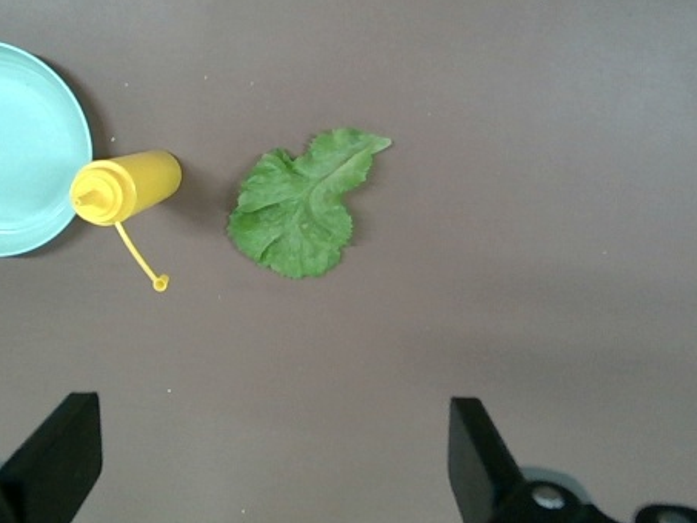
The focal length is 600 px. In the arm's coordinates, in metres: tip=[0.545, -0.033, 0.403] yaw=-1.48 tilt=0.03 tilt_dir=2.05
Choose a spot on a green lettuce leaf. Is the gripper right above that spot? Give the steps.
Green lettuce leaf: at (302, 199)
Spot straight below the gripper: (315, 204)
Offset right in the picture ≈ -0.013 m
Offset up in the picture ≈ 0.005 m
Picture right, in the arm's axes = (cos(yaw), sin(yaw)) = (cos(-1.48), sin(-1.48)) = (0.091, -0.996)
Picture up, in the arm's axes = (-sin(yaw), cos(yaw)) = (0.996, 0.091)
Move = offset right · picture right + offset up · picture up = -0.013 · (0.091, -0.996) + 0.005 · (0.996, 0.091) = (0.004, 0.013) m
Target = tip + move = (0.545, -0.033) + (0.004, 0.013) = (0.549, -0.020) m
Distance to move = √(0.004² + 0.013²) = 0.014 m
Lined up (within 0.02 m)? 0.014 < 0.02, so yes
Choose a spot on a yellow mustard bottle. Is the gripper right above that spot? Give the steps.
Yellow mustard bottle: at (125, 188)
Spot straight below the gripper: (315, 204)
Offset right in the picture ≈ -0.132 m
Offset up in the picture ≈ 0.031 m
Picture right, in the arm's axes = (cos(yaw), sin(yaw)) = (cos(-1.48), sin(-1.48)) = (0.091, -0.996)
Picture up, in the arm's axes = (-sin(yaw), cos(yaw)) = (0.996, 0.091)
Move = offset right · picture right + offset up · picture up = -0.132 · (0.091, -0.996) + 0.031 · (0.996, 0.091) = (0.019, 0.134) m
Target = tip + move = (0.545, -0.033) + (0.019, 0.134) = (0.564, 0.101) m
Distance to move = √(0.019² + 0.134²) = 0.135 m
Lined up (within 0.02 m)? 0.135 ≥ 0.02, so no
